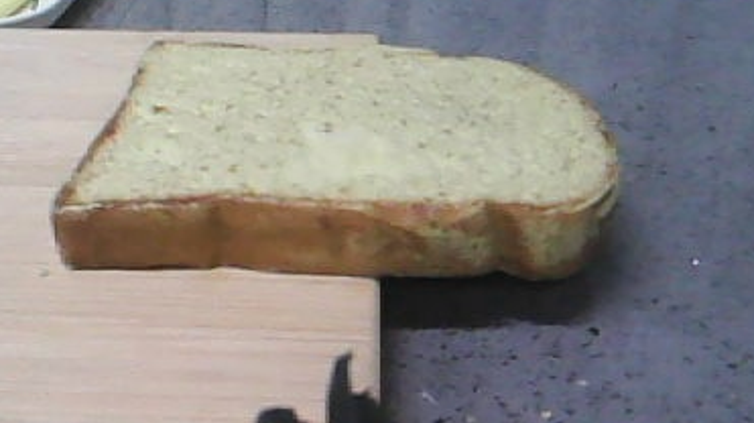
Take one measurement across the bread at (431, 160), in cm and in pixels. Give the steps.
Actual size ≈ 14.1 cm
Edges: (90, 150), (620, 167)
Size in pixels = √((620 − 90)² + (167 − 150)²) = 530 px
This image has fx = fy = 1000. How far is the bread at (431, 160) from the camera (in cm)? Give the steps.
Depth = focal length × actual size ÷ size in pixels = 1000 × 14.1 ÷ 530 = 26.6 cm
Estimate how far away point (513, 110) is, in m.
0.297
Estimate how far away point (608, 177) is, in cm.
26.0
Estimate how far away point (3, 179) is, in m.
0.293
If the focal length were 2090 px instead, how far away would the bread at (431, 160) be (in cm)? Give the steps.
Depth = focal length × actual size ÷ size in pixels = 2090 × 14.1 ÷ 530 = 55.6 cm
